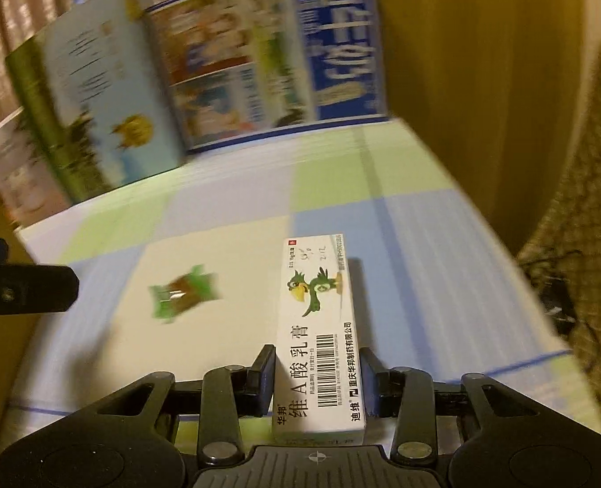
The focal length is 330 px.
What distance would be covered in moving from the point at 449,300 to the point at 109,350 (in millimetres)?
242

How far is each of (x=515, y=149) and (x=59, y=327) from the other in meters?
0.784

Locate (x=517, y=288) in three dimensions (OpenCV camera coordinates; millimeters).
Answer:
(143, 26, 184)

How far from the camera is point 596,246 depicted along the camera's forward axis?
43.1 cm

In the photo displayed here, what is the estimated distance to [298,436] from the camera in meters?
0.103

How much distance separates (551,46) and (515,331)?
61.6 cm

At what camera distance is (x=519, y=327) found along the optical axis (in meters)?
0.163

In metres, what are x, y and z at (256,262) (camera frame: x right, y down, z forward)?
(-0.034, 0.014, 0.250)

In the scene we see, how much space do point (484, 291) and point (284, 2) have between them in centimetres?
37.0

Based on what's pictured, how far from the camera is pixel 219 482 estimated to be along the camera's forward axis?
0.045 m

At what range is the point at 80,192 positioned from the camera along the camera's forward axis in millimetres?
419

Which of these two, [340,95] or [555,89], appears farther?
[555,89]

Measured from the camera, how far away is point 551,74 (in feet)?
1.476

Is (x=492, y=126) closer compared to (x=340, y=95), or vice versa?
(x=340, y=95)

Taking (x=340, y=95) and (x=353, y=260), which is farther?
(x=340, y=95)

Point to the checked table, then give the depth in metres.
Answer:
(429, 243), 0.230 metres

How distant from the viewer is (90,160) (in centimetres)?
39.2

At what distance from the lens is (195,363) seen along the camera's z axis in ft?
0.627
